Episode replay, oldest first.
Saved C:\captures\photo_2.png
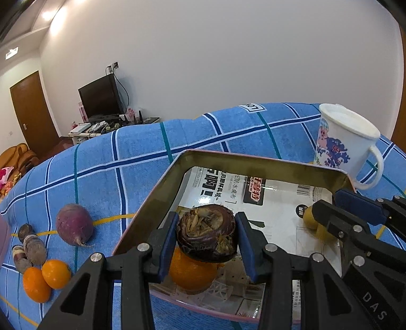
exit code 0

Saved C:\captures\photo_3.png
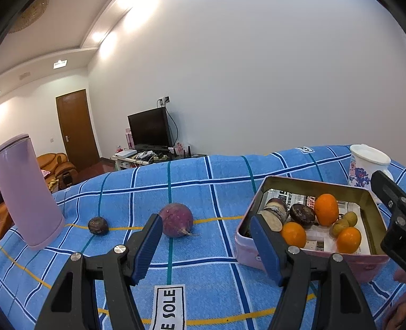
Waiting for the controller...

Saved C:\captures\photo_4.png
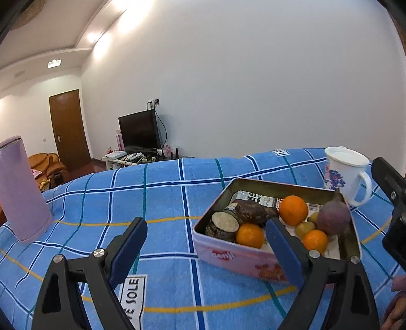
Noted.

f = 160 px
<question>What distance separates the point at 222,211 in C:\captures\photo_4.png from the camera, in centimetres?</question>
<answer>20.9 centimetres</answer>
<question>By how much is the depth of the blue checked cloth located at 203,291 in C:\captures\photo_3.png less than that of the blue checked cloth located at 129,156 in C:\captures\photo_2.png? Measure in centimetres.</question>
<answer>8.1 centimetres</answer>
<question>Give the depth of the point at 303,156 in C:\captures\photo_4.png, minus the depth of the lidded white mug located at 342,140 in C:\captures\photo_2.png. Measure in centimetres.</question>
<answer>19.7 centimetres</answer>
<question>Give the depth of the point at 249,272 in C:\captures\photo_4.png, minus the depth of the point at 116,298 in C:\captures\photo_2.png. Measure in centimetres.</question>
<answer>5.3 centimetres</answer>
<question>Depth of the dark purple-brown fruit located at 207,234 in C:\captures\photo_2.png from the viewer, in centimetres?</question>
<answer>9.3 centimetres</answer>
